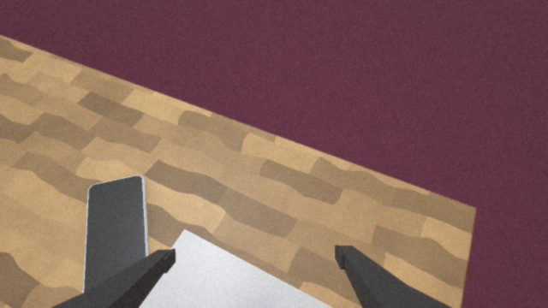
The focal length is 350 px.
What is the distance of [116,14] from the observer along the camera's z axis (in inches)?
71.64

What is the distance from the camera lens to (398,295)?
0.348 feet

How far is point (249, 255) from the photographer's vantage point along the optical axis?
40.2 centimetres

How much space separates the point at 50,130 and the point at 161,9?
1.538m

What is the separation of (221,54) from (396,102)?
0.810 m

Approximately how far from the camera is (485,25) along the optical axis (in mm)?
1739

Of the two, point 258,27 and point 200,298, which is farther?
point 258,27

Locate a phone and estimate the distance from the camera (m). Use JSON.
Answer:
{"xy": [115, 228], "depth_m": 0.411}

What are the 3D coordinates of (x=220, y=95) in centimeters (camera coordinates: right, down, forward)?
(-22.7, -24.8, 149.3)

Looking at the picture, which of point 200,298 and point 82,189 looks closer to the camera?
point 200,298

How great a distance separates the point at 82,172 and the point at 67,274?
13.4 centimetres

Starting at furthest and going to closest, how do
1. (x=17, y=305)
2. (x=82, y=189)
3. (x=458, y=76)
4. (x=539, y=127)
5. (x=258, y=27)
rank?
(x=258, y=27)
(x=458, y=76)
(x=539, y=127)
(x=82, y=189)
(x=17, y=305)

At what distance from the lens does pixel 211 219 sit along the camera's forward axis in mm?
427

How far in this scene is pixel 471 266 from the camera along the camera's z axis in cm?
107.9

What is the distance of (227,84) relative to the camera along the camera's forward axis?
1.529m

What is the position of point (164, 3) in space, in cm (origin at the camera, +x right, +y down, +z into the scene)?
(-57.9, -79.7, 187.0)

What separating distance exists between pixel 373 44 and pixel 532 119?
0.724 m

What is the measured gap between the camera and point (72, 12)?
1836 mm
